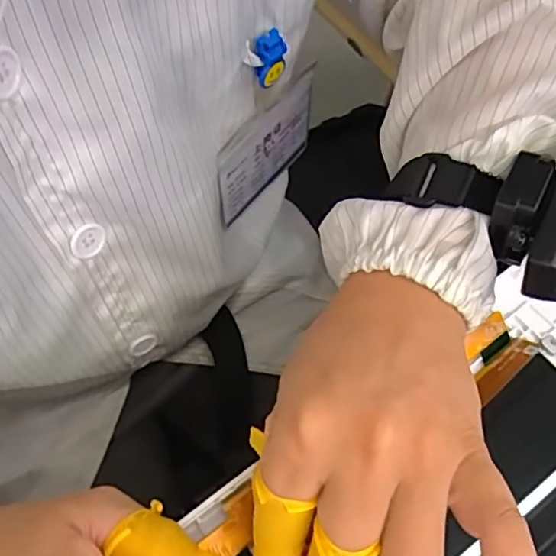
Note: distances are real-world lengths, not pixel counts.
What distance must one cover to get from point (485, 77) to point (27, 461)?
1.243 feet

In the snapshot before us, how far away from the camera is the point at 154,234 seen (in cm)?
31.7

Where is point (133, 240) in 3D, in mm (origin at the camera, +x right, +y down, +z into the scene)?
(-79, -20, 312)

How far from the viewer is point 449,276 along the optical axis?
231mm

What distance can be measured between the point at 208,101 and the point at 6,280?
13.6 centimetres

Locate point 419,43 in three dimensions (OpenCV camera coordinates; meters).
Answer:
(0.068, -0.112, 0.275)

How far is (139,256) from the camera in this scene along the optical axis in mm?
323

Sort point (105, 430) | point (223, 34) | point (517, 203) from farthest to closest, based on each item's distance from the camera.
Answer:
point (105, 430), point (223, 34), point (517, 203)

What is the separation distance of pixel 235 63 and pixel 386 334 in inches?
6.54

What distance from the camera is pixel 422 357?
0.697 feet

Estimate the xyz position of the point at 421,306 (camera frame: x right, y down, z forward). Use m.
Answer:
(0.058, 0.011, 0.229)

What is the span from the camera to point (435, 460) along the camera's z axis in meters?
0.190

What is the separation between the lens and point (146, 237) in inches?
12.41

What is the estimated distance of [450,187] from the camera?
0.808 ft

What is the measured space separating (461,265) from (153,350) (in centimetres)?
22.6

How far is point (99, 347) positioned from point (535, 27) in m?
0.287

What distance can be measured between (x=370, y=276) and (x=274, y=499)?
0.316ft

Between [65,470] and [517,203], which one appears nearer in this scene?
[517,203]

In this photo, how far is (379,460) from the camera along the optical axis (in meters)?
0.187

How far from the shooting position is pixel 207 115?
0.308 meters

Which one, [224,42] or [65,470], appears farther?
[65,470]

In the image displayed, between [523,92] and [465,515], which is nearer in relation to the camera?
[465,515]

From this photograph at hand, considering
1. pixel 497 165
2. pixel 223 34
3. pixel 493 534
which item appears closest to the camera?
pixel 493 534
